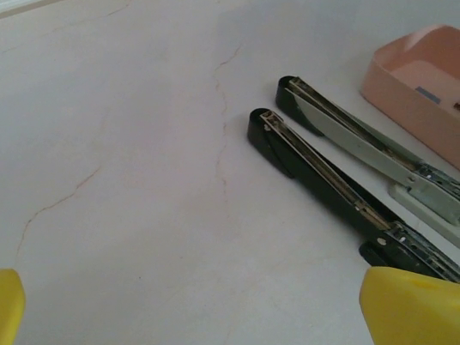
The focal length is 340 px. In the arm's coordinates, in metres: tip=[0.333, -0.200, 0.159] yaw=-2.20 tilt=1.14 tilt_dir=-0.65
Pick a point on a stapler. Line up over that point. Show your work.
Stapler: at (422, 188)
Where the gripper would land: below the picture
Offset right in the picture ~ 0.186 m
Offset up in the picture ~ 0.115 m
Picture right, in the arm's axes = (cos(yaw), sin(yaw)) = (cos(-2.20), sin(-2.20)) = (-0.589, -0.808)
Picture up, in the arm's axes = (-sin(yaw), cos(yaw)) = (0.808, -0.589)
Move = offset right * picture right + offset up * picture up = 0.186 * (-0.589, -0.808) + 0.115 * (0.808, -0.589) = (-0.017, -0.218) m
Goal = tip + move = (0.333, -0.200) + (-0.017, -0.218) = (0.316, -0.418) m
Distance to move = sqrt((-0.017)**2 + (-0.218)**2) = 0.219 m
Lined up before the move (within 0.02 m)? 0.219 >= 0.02, so no
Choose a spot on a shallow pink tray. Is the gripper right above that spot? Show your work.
Shallow pink tray: at (424, 100)
Where the gripper would land: below the picture
Offset right in the picture ~ 0.210 m
Offset up in the picture ~ 0.194 m
Picture right, in the arm's axes = (cos(yaw), sin(yaw)) = (cos(-2.20), sin(-2.20)) = (-0.589, -0.808)
Picture up, in the arm's axes = (-sin(yaw), cos(yaw)) = (0.808, -0.589)
Move = offset right * picture right + offset up * picture up = 0.210 * (-0.589, -0.808) + 0.194 * (0.808, -0.589) = (0.033, -0.284) m
Goal = tip + move = (0.333, -0.200) + (0.033, -0.284) = (0.366, -0.484) m
Distance to move = sqrt(0.033**2 + (-0.284)**2) = 0.286 m
Lined up (within 0.02 m)? 0.286 >= 0.02, so no
